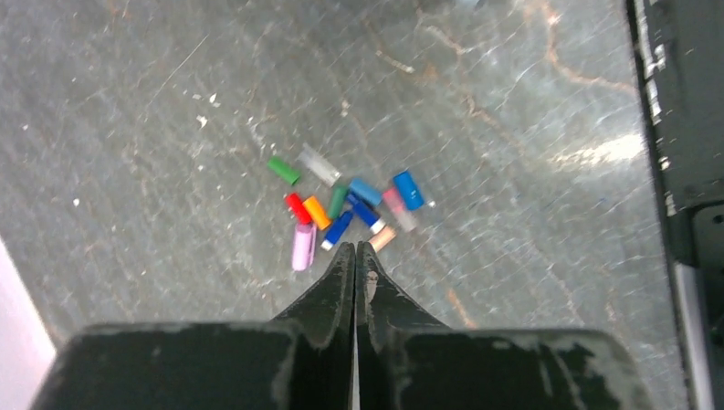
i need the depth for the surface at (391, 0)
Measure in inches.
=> ~11.8 in.
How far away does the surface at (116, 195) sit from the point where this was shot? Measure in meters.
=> ~0.426 m.
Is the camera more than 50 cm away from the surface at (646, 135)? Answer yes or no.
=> No.
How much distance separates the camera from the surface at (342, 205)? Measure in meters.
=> ~0.353 m.
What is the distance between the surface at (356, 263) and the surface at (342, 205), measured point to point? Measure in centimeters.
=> ~23.4 cm.
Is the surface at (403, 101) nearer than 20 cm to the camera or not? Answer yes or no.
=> No.
